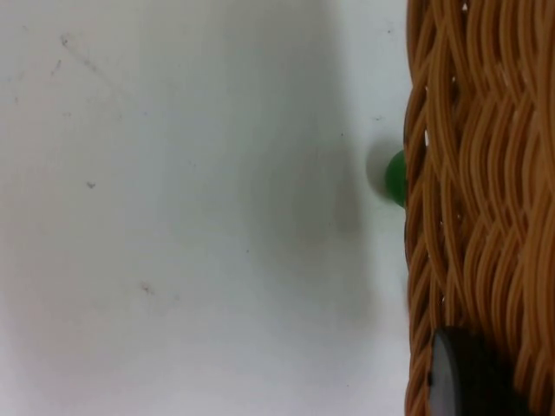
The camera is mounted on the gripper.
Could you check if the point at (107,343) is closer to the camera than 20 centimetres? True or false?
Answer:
false
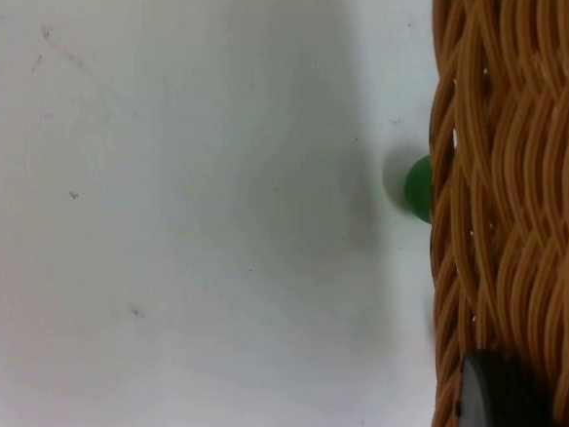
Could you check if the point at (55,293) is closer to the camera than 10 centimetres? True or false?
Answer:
false
